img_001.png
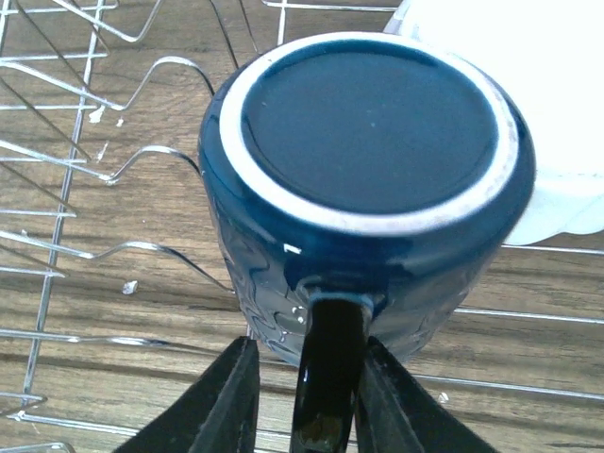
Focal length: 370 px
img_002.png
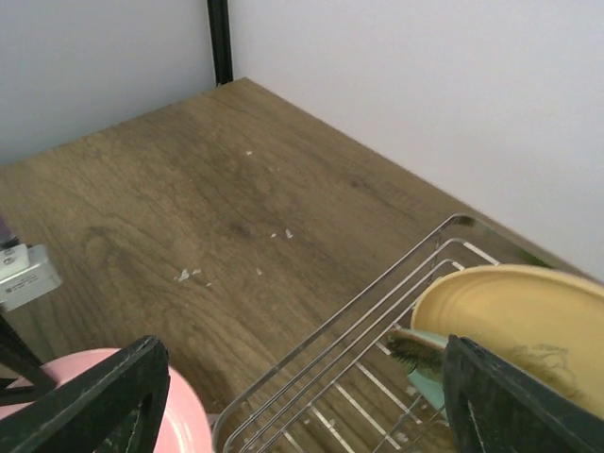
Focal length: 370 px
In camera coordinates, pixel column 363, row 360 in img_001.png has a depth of 8.1 centimetres.
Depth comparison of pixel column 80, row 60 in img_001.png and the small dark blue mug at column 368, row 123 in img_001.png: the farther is pixel column 80, row 60 in img_001.png.
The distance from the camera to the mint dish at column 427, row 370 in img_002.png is 29.4 centimetres.
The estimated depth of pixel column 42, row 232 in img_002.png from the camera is 46.2 centimetres.
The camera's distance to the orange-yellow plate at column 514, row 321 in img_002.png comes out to 26.2 centimetres.
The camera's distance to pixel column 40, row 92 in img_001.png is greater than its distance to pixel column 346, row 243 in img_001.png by 16.1 centimetres.
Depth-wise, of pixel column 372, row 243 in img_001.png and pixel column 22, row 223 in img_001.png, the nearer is pixel column 372, row 243 in img_001.png.
